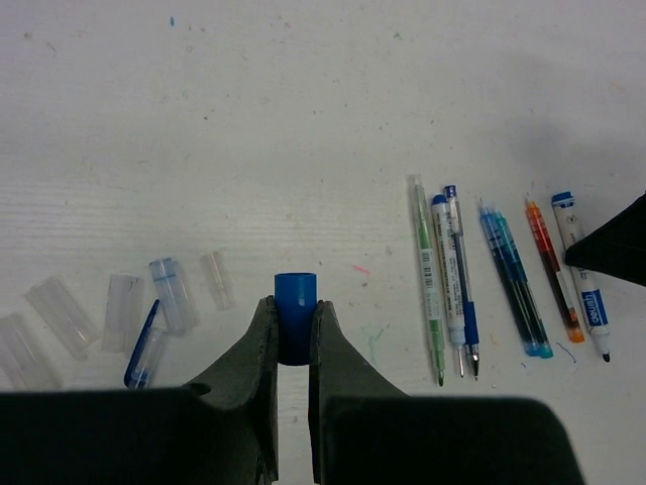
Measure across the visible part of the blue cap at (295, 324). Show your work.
Real size ≈ 3.0 cm
Edges: (295, 273), (295, 365)
Apparent size = 365 - 273 = 92 px
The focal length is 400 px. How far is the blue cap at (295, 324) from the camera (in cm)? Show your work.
Depth = focal length · real size / apparent size = 400 · 3.0 / 92 = 13.0 cm
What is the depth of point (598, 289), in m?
0.309
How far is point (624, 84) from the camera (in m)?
0.369
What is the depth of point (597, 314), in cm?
30.6
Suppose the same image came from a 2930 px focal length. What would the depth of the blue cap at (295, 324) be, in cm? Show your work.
Depth = focal length · real size / apparent size = 2930 · 3.0 / 92 = 95.5 cm
